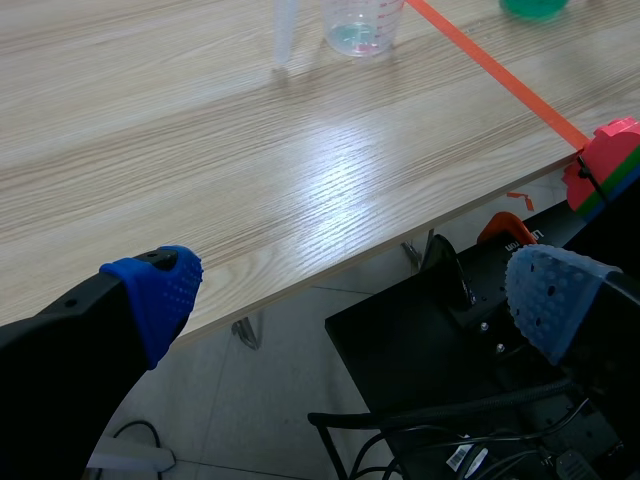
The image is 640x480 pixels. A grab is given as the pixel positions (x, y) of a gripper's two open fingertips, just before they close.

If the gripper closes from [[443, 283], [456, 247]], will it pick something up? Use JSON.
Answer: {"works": true}

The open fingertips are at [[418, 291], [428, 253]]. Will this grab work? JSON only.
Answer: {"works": false, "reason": "finger_hits_object"}

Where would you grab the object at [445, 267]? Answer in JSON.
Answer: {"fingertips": [[441, 275], [463, 263]]}

